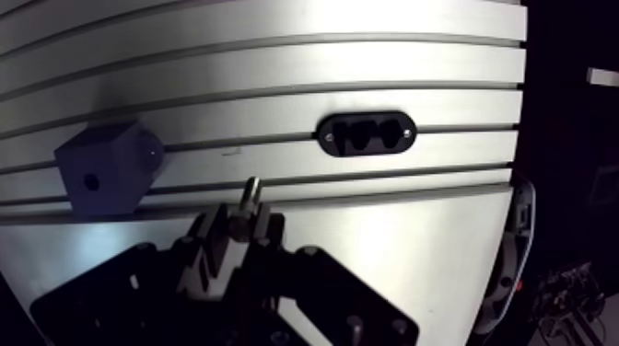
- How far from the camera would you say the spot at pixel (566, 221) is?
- I'd estimate 63.3 in.
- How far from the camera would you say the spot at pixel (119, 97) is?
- I'd estimate 13.1 in.
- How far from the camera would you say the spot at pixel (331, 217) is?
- I'd estimate 15.6 in.
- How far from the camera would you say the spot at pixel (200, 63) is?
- I'd estimate 12.7 in.
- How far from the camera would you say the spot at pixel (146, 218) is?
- I'd estimate 15.3 in.
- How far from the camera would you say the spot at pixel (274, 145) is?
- I'd estimate 14.4 in.
